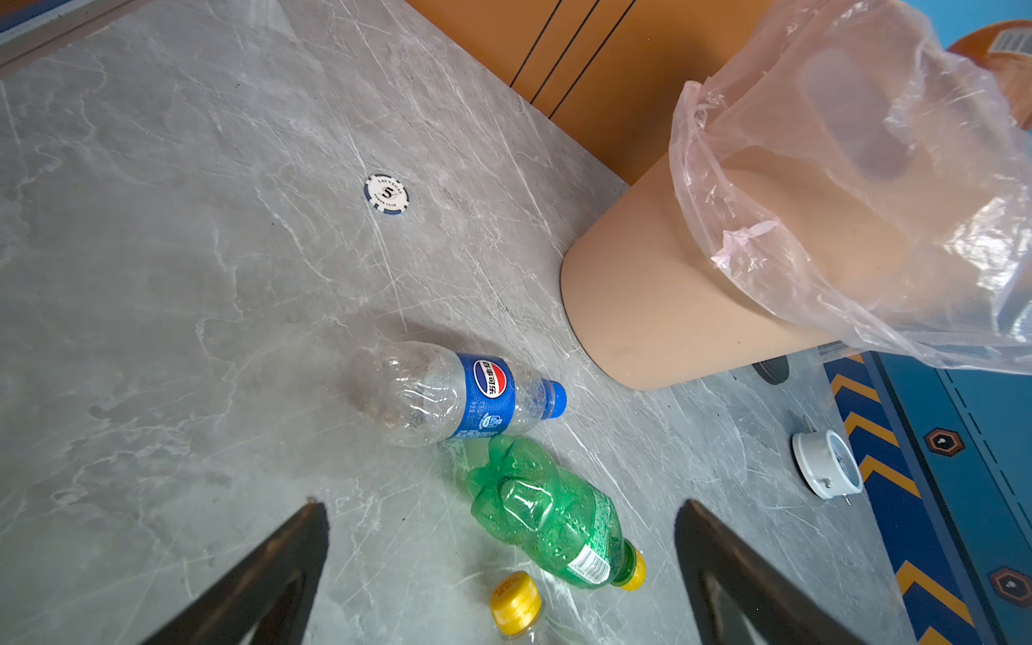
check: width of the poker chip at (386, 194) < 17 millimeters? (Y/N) N
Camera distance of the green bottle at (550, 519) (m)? 0.221 meters
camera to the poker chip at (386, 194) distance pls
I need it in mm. 327 millimeters
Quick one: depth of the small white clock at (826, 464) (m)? 0.501 meters
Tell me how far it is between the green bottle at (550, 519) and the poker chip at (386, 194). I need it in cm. 27.8 centimeters
